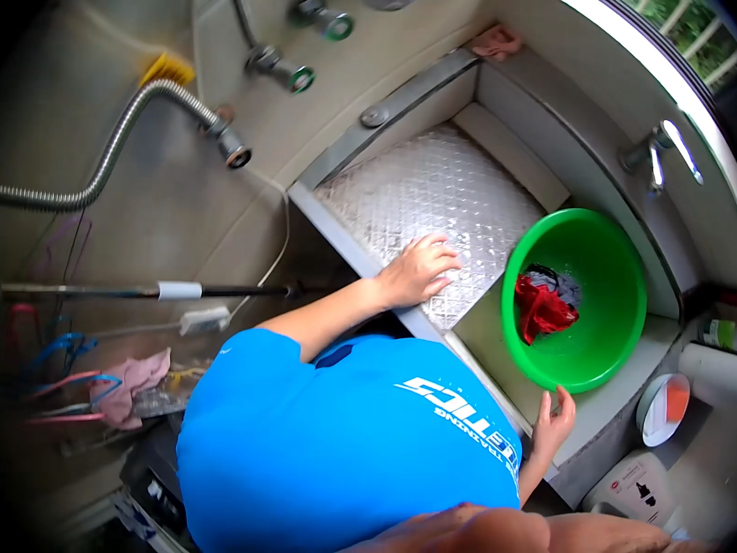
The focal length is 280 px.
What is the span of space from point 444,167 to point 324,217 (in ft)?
0.906

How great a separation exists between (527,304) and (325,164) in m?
0.501

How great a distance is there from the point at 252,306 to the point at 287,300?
109 mm

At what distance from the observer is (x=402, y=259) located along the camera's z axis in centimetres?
40.7

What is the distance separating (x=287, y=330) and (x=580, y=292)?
0.641 metres

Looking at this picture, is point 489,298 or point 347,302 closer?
point 347,302

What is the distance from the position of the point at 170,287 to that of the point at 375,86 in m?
0.472

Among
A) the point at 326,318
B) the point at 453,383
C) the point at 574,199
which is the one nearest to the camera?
the point at 453,383

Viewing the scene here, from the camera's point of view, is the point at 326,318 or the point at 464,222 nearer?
the point at 326,318

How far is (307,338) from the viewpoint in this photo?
14.13 inches

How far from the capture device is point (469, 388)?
27.5 centimetres

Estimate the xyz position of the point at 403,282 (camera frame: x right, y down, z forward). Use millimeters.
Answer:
(48, 8, 390)

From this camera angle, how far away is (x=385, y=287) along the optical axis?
1.299 feet

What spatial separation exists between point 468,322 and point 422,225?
0.931 ft

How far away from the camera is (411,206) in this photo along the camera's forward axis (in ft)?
1.667

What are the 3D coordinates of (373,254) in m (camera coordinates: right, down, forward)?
(0.009, -0.037, 0.470)

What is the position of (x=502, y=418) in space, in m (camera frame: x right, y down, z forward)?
(0.162, 0.172, 0.286)

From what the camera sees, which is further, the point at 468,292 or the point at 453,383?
the point at 468,292

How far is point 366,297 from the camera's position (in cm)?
39.3

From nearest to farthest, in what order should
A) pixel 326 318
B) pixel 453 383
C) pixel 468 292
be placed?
pixel 453 383, pixel 326 318, pixel 468 292

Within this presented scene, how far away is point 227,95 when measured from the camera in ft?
0.810

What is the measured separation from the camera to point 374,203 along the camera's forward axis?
19.72 inches

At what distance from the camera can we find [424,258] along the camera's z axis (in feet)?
1.274
